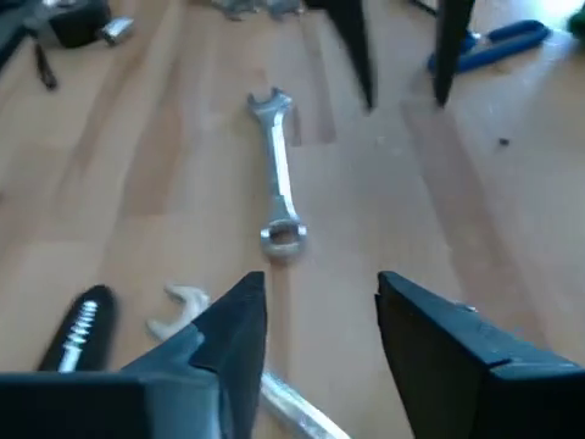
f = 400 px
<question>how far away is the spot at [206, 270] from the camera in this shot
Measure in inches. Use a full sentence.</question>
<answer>The spot at [206, 270] has a depth from the camera of 7.8 in.</answer>
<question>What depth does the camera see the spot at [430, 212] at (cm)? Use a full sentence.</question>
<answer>From where the picture was taken, the spot at [430, 212] is about 21.0 cm away.</answer>
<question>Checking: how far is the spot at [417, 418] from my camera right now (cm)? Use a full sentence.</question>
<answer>From where the picture was taken, the spot at [417, 418] is about 8.1 cm away.</answer>
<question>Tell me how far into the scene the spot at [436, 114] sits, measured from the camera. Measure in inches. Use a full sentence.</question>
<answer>The spot at [436, 114] is at a depth of 10.1 in.</answer>
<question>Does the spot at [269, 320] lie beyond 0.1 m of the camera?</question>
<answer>Yes</answer>
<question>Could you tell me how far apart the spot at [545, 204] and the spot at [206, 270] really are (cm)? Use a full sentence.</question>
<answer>The actual distance between the spot at [545, 204] and the spot at [206, 270] is close to 17.9 cm.</answer>
